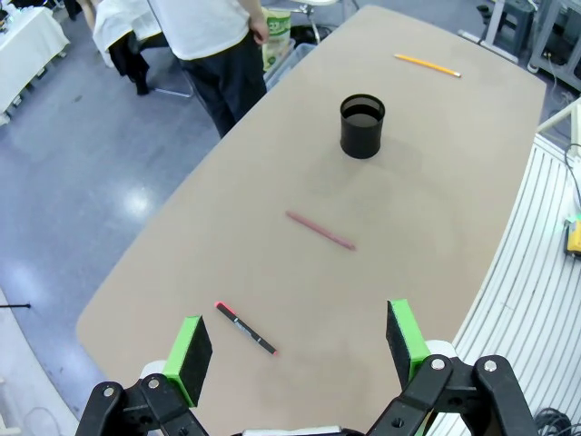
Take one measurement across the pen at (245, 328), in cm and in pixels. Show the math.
Actual span ≈ 13.6 cm
Edges: (216, 301), (275, 355)
Span in the image = sqrt((275 - 216)^2 + (355 - 301)^2) = 80 px
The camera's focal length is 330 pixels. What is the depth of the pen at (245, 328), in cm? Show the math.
Distance from the camera = focal length * actual span / span in the image = 330 * 13.6 / 80 = 56.1 cm
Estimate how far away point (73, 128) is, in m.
2.223
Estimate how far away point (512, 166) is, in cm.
59.2
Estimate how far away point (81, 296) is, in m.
1.634
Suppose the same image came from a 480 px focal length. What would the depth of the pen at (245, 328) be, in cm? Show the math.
Distance from the camera = focal length * actual span / span in the image = 480 * 13.6 / 80 = 81.6 cm
